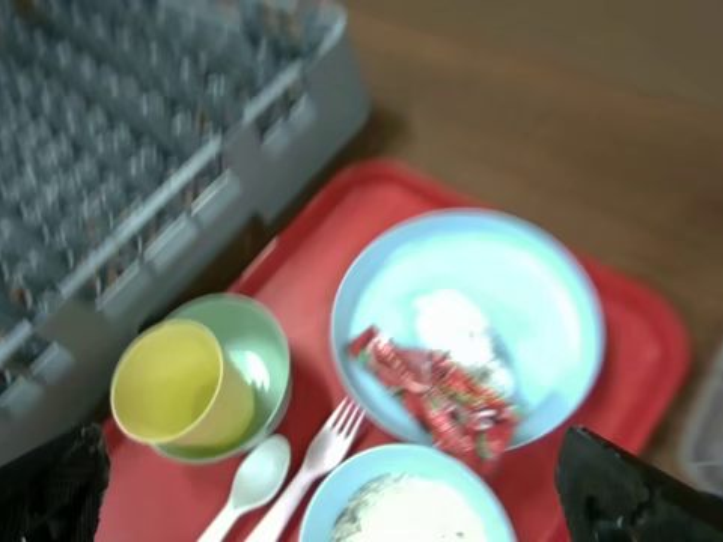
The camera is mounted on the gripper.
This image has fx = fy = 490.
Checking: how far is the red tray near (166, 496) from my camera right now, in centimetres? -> 35.3 cm
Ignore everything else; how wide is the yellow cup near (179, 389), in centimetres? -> 8.4 cm
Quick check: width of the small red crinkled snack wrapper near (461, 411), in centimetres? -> 4.4 cm
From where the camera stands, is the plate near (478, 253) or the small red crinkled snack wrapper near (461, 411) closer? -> The small red crinkled snack wrapper
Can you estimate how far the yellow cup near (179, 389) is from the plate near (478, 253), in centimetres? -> 24.7 cm
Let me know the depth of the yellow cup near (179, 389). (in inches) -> 13.4 in
